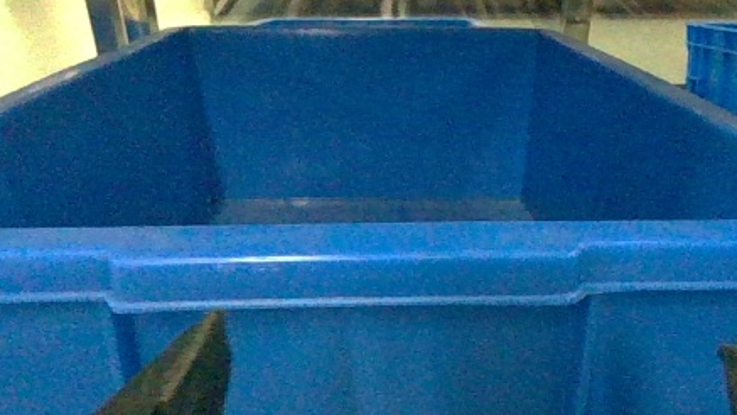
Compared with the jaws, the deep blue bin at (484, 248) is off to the right.
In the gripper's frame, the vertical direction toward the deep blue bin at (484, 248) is down.
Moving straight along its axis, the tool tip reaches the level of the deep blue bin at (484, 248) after 7.2 centimetres.
